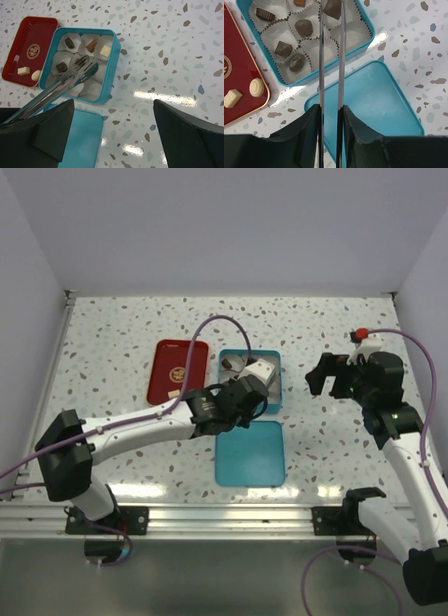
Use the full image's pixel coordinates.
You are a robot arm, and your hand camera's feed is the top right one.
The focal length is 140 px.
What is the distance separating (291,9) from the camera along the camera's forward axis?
26.2 centimetres

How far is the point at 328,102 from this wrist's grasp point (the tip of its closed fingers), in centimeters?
13.2

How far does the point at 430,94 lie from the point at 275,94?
1.041 ft

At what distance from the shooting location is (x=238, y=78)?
28.7cm

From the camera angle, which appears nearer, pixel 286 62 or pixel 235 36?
pixel 286 62

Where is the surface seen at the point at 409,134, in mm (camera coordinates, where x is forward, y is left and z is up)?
(274, -144, -99)

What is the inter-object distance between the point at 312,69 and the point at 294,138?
7.91 inches

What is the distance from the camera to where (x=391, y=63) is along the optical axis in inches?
10.77

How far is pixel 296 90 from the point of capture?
0.930 ft

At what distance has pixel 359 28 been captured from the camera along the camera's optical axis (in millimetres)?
261

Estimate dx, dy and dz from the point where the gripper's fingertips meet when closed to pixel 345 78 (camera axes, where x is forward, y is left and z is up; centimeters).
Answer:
(12.8, -2.2, 3.8)

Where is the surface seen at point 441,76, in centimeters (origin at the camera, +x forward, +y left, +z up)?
(27.0, -20.7, 1.7)

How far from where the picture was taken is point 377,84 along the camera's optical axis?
275mm

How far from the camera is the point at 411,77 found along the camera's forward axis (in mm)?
273

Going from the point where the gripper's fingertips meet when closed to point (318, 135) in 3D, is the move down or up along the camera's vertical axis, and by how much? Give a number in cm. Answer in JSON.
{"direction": "down", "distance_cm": 2.4}

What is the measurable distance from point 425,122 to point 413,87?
7.6 centimetres

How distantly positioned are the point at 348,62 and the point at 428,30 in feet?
0.561

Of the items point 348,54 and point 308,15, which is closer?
point 348,54

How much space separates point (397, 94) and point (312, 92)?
6.74 inches

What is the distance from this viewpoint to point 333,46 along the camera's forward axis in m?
0.260

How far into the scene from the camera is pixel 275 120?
28.7cm

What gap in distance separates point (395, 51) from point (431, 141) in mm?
270

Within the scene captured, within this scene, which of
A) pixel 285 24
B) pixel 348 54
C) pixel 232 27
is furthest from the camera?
pixel 232 27

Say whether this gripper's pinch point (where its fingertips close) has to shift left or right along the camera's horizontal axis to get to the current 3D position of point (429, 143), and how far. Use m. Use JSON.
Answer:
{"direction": "right", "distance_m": 0.030}

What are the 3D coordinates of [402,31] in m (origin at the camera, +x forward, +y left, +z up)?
(0.271, -0.128, 0.108)

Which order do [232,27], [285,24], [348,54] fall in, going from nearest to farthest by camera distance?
[348,54], [285,24], [232,27]

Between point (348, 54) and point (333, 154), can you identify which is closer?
point (348, 54)
